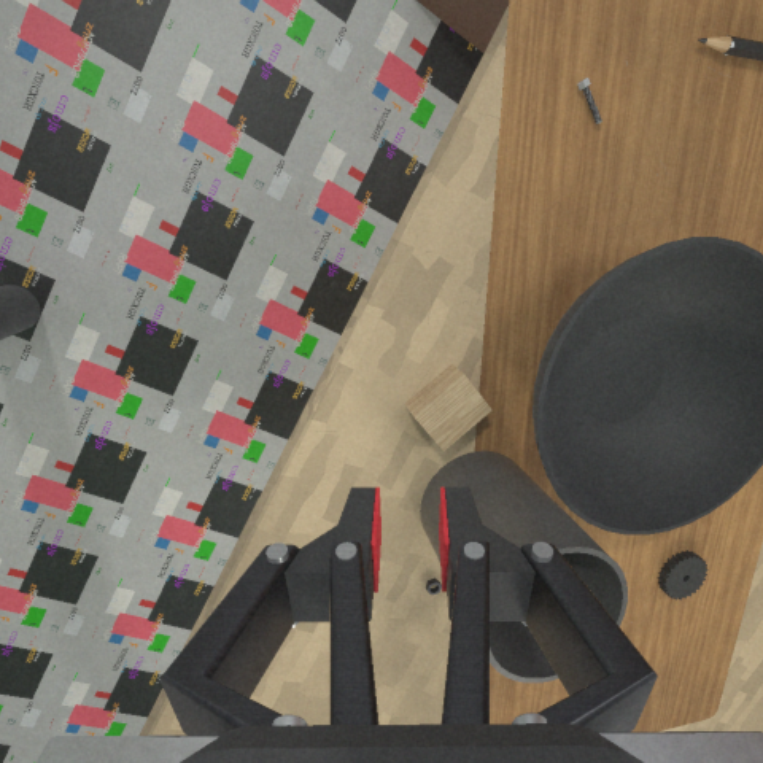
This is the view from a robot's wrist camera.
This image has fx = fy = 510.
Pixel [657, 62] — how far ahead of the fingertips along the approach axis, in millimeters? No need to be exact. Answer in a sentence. The approach depth from the fingertips to pixel [657, 62] is about 252 mm.
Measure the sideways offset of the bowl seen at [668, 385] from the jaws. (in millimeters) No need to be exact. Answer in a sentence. Laterally, the bowl lies away from the gripper tips by 182 mm right.
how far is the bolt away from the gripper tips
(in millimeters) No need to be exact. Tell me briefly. The bolt sits 269 mm from the gripper's fingertips.
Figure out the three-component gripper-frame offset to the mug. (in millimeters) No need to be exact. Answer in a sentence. The gripper-frame move from the fingertips to the mug is 57 mm right, 97 mm down and 87 mm forward.
